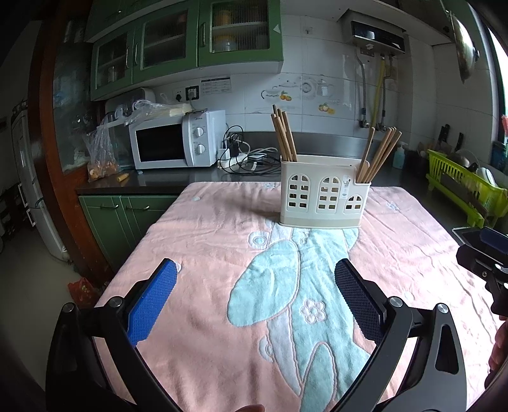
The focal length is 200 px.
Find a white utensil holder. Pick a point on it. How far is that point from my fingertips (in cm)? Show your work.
Where the fingertips would meet: at (255, 255), depth ≈ 13.1 cm
White utensil holder: at (321, 195), depth ≈ 37.7 cm
Ahead = object depth - fingertip depth = 37.7 - 13.1 = 24.6 cm
Right of the fingertips ≈ 13.2 cm
Down from the fingertips ≈ -5.4 cm
Straight-line distance = √(ahead² + right² + down²) = √(24.6² + 13.2² + (-5.4)²) = 28.4 cm
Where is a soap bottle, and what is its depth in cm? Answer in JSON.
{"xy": [399, 157], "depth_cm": 89.0}
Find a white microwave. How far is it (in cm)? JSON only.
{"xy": [187, 140], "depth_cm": 76.5}
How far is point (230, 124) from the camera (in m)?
1.08
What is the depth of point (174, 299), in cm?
25.0
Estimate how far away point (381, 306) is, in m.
0.06
